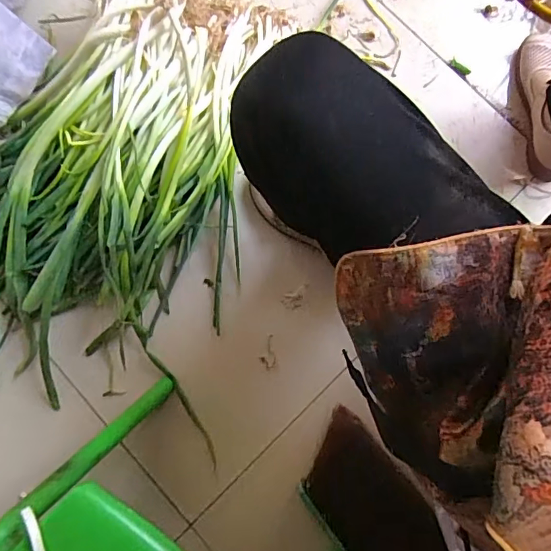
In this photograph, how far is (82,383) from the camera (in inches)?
27.92

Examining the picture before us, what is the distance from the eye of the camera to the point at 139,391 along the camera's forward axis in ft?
2.295

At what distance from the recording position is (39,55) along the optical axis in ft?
2.241

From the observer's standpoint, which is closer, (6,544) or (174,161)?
(6,544)

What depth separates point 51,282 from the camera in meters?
0.637

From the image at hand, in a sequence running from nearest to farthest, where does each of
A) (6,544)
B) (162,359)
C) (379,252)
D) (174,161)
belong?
(379,252) < (6,544) < (174,161) < (162,359)

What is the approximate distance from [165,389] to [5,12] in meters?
0.530

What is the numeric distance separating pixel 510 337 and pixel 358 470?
40.8cm

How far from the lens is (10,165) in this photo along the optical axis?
0.687 metres

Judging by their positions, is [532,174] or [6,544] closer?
[6,544]

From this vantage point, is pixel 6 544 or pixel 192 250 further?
pixel 192 250

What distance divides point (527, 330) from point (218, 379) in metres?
0.536

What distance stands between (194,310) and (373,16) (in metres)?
0.534

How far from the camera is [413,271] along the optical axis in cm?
29.3

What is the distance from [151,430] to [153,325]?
0.138 m

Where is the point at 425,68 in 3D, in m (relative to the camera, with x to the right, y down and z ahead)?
(0.239, -0.328, 0.692)

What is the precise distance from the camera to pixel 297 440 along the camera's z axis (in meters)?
0.695

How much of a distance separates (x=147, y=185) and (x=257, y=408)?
343 millimetres

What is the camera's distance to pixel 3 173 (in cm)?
68.9

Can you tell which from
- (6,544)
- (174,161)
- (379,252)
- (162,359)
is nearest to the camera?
(379,252)

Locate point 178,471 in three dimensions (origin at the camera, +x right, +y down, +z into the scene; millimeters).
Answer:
(-122, 254, 692)

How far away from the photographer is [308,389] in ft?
2.269

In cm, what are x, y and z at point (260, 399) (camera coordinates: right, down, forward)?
(-1.5, 16.7, 70.0)
